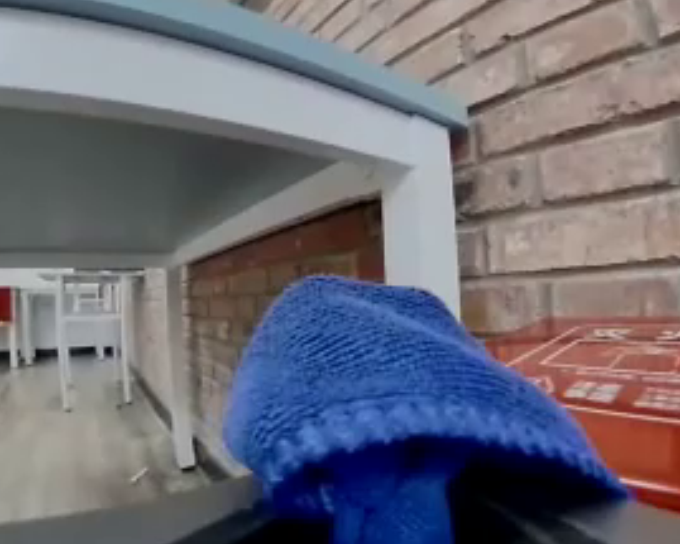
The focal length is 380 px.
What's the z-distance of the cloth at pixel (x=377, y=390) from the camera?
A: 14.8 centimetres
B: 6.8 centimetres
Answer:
B
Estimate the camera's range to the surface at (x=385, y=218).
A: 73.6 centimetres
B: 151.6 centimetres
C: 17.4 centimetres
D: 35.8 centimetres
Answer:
D
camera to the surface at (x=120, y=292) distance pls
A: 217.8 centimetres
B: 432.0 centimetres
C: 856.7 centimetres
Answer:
A
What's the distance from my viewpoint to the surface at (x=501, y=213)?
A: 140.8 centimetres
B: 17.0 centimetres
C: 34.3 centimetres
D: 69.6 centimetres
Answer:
C
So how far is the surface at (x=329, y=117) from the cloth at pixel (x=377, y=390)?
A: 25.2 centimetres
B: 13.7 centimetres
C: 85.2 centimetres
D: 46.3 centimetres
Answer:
A
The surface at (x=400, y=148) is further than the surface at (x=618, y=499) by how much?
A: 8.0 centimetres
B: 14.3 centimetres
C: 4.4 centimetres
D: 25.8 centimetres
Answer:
D
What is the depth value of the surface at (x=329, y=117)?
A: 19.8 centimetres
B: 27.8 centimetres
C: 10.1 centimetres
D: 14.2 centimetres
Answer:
B
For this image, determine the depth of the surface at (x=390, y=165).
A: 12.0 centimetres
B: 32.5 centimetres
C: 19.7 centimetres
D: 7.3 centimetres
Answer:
B
